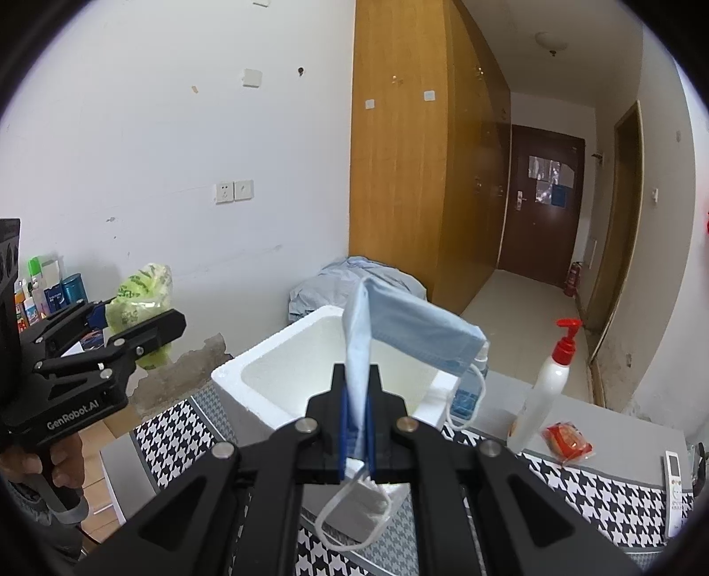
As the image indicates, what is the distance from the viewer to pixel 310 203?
1.33m

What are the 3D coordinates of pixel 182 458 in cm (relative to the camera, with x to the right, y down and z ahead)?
(-23.4, 21.3, 26.8)

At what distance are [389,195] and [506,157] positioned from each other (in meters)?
2.34

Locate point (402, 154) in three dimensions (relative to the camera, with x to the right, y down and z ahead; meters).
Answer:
(0.246, -0.767, 1.254)

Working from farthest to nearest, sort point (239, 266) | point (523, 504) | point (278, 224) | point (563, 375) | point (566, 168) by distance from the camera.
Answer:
1. point (566, 168)
2. point (278, 224)
3. point (239, 266)
4. point (563, 375)
5. point (523, 504)

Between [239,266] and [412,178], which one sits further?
[412,178]

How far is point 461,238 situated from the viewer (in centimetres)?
161.9

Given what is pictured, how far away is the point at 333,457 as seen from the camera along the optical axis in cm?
6.8

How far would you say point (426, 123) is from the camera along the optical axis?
3.632 feet

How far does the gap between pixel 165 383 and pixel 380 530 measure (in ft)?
3.82

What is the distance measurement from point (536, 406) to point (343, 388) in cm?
28.9

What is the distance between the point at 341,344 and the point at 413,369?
0.09 meters

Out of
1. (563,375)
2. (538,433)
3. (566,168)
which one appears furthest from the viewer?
(566,168)

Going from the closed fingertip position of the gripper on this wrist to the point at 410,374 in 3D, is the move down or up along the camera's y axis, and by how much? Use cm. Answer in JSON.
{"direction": "down", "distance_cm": 3.7}

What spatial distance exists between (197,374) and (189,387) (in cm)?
8.0

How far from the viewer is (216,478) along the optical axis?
0.170 feet

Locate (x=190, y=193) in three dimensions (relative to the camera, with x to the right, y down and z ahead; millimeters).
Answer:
(-625, -411, 835)

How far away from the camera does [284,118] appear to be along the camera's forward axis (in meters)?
1.02

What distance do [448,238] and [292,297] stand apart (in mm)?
908

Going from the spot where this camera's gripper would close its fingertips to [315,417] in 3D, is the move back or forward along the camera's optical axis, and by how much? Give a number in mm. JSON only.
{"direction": "back", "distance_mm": 45}

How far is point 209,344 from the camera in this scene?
1.10m

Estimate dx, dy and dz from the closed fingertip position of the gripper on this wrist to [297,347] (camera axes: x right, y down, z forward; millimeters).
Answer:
(-60, 11, 145)

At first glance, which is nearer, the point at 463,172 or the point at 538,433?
the point at 538,433

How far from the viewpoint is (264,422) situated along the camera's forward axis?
0.551ft

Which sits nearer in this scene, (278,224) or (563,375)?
(563,375)

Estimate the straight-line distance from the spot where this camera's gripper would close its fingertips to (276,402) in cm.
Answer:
16.1

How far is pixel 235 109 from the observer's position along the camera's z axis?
82.9 cm
